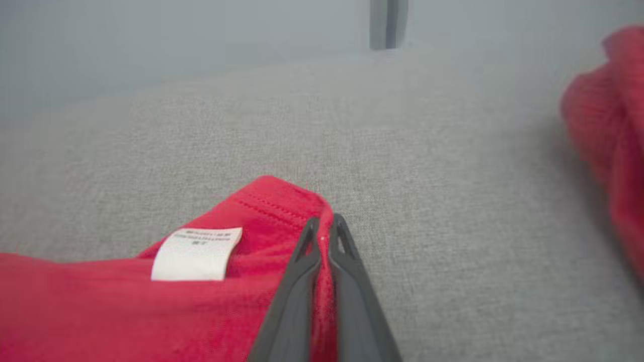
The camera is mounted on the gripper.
Out of point (x=66, y=226) and point (x=111, y=279), the one further from the camera is point (x=66, y=226).
By my estimate, point (x=505, y=300) is 9 cm from the camera.
The depth at point (x=562, y=278) is 9 cm.
Measured from the camera, point (x=105, y=123) is 20 cm away.
The 3D distance between point (x=368, y=230) and point (x=562, y=278) comes to 8 cm.
The depth of point (x=368, y=230) is 11 cm.
The depth at point (x=541, y=160) is 12 cm.
Measured in 3D, the distance from point (x=541, y=160) to point (x=111, y=279) is 22 cm.
